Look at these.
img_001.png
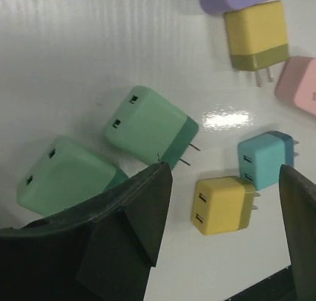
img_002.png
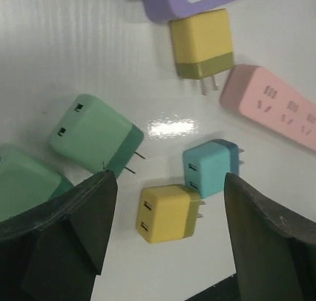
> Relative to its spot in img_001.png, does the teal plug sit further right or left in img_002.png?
Left.
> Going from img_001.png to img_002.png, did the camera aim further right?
Yes.
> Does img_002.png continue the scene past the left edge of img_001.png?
No.
